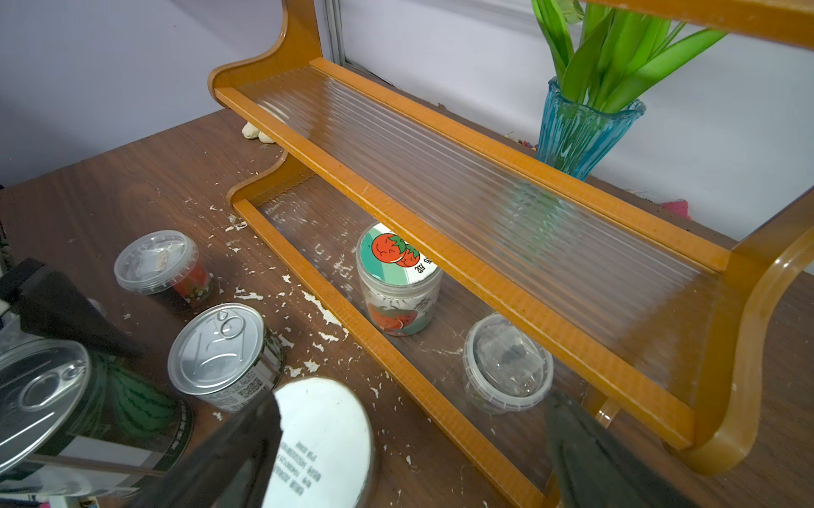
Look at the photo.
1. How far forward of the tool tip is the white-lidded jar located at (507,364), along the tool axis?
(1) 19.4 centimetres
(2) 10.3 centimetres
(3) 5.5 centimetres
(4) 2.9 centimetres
2
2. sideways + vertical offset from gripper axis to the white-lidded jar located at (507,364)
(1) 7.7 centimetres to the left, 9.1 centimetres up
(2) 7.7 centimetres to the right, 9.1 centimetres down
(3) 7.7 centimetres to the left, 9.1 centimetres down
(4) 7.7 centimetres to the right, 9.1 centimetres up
2
